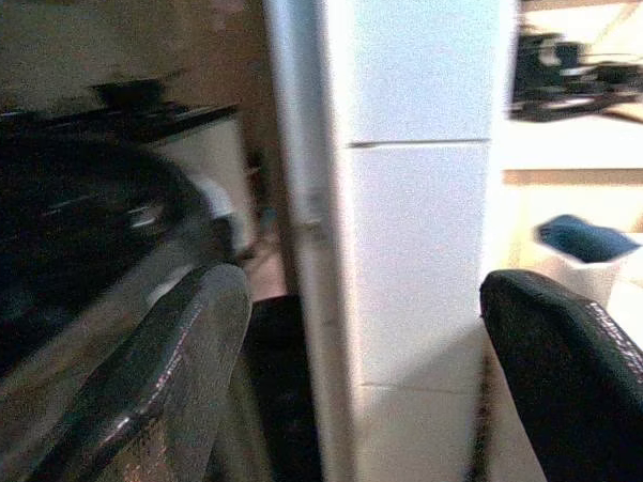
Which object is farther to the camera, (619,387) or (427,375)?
(427,375)

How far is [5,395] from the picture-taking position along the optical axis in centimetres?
14.5

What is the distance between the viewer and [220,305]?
3.35 inches

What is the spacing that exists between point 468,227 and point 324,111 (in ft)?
0.55

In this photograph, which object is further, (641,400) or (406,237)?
(406,237)

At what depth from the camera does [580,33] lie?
0.90 metres

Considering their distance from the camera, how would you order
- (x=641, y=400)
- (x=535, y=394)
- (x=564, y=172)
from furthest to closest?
(x=564, y=172)
(x=535, y=394)
(x=641, y=400)

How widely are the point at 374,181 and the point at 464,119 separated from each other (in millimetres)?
91

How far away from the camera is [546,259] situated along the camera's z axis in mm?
383

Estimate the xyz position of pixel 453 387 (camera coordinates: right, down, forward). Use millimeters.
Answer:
(154, 172, 504)

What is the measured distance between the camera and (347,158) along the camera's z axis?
0.38 metres

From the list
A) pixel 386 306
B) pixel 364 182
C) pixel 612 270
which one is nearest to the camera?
pixel 612 270

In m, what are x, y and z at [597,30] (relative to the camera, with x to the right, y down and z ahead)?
(0.580, -0.444, 0.893)

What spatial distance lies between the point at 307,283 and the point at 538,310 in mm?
366

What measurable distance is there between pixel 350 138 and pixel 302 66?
2.79 inches

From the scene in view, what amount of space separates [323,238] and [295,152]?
8.9cm

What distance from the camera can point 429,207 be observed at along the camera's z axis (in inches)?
15.42

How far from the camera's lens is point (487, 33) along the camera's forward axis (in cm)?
31.4

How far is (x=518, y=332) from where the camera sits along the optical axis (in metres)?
0.09

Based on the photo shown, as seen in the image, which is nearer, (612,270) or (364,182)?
(612,270)

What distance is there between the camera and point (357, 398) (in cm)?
53.8

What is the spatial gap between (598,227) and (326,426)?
0.40m

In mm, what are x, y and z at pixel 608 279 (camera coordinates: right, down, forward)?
(204, 28, 303)
